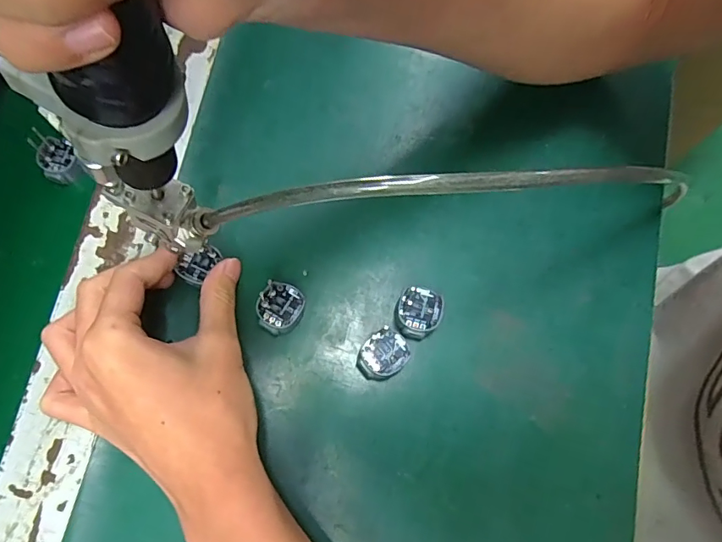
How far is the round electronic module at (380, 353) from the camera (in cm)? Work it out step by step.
Endpoints: (363, 375), (402, 335)
Actual size ≈ 3.2 cm
Size in the image = √((402 - 363)² + (375 - 335)²) = 56 px
Focal length ≈ 470 px
Depth = focal length · actual size / size in the image = 470 · 3.2 / 56 = 26.9 cm
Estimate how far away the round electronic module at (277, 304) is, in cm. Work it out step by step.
Endpoints: (278, 281), (278, 335)
Actual size ≈ 3.1 cm
Size in the image = 335 - 281 = 54 px
Depth = focal length · actual size / size in the image = 470 · 3.1 / 54 = 27.0 cm
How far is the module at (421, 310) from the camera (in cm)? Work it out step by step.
Endpoints: (418, 287), (418, 340)
Actual size ≈ 3.1 cm
Size in the image = 340 - 287 = 53 px
Depth = focal length · actual size / size in the image = 470 · 3.1 / 53 = 27.5 cm
